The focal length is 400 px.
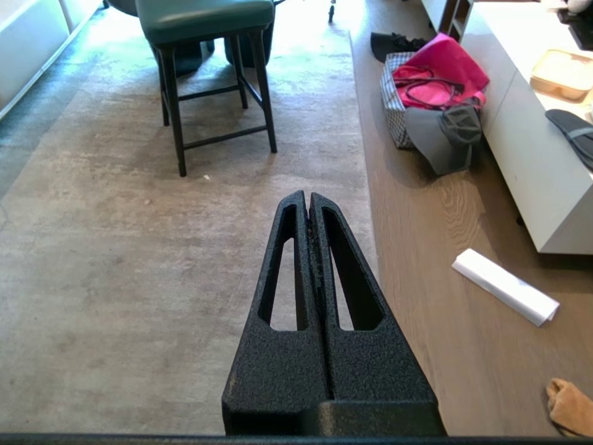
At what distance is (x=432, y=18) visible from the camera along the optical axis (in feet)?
8.191

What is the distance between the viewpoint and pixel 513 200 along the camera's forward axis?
5.081 feet

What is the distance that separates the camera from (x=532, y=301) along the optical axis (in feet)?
3.986

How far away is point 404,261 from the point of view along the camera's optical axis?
1342 mm

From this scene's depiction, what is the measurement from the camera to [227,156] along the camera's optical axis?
5.491 ft

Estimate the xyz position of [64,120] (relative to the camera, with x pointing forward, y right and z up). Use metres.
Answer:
(1.824, -1.090, 0.480)

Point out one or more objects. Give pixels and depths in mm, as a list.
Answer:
- cloth (576, 408): 1009 mm

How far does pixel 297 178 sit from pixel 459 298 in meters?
0.721

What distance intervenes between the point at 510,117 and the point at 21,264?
1743mm

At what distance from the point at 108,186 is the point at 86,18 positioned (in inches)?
51.78

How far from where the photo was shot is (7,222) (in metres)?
1.399

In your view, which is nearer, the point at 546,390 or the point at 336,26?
the point at 546,390

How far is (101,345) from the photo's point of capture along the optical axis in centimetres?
111.4

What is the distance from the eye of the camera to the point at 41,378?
41.12 inches

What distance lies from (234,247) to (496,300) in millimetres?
841

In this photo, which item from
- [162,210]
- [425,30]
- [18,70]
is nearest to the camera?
[162,210]

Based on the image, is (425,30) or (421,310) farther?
(425,30)

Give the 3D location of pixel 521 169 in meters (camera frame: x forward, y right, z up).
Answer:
(1.368, 0.738, 0.174)
